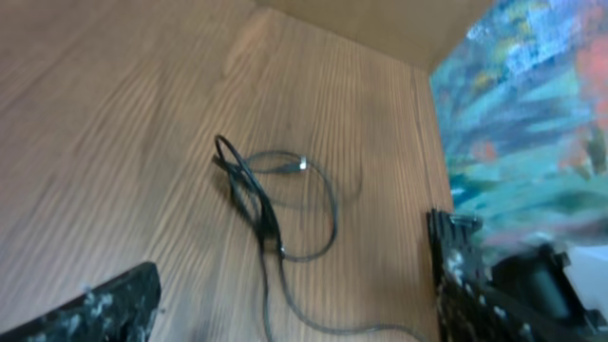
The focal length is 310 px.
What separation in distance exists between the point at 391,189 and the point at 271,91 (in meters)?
0.256

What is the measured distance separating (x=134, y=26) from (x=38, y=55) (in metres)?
0.144

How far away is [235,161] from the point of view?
42.3cm

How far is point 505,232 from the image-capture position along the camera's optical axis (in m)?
1.313

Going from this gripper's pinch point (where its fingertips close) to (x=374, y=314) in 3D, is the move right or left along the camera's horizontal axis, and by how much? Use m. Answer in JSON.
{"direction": "right", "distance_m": 0.085}

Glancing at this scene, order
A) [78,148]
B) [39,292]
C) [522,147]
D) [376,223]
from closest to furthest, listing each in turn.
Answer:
[39,292], [78,148], [376,223], [522,147]

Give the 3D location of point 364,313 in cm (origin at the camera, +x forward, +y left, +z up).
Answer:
(36.9, -7.1, -17.0)

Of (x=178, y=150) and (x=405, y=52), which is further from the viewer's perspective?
(x=405, y=52)

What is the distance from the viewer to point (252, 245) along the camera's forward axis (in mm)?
368

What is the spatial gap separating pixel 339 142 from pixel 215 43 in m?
0.280

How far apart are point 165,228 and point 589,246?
0.403 m

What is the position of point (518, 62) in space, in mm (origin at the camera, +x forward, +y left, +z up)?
(716, -500, 256)

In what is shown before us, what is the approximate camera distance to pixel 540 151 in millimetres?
930

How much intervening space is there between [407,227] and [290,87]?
0.993 ft

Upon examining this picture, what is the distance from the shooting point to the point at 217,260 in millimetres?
345

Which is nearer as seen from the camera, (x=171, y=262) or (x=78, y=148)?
(x=171, y=262)

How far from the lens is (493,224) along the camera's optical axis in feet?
4.192

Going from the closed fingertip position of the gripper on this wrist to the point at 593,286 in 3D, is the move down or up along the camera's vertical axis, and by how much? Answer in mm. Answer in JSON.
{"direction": "down", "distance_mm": 56}

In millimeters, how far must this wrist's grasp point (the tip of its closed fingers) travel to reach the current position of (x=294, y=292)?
280

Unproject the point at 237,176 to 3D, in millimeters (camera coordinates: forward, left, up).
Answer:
(404, 89, -6)

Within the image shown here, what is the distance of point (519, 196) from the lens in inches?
43.80

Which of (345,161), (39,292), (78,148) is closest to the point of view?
(39,292)

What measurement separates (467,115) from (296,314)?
0.762 m

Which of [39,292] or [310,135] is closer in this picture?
[39,292]

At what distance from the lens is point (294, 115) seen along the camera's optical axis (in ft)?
1.670

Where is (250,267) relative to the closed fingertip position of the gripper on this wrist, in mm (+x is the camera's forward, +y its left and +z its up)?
(258, 62, -76)

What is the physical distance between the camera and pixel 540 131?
0.870m
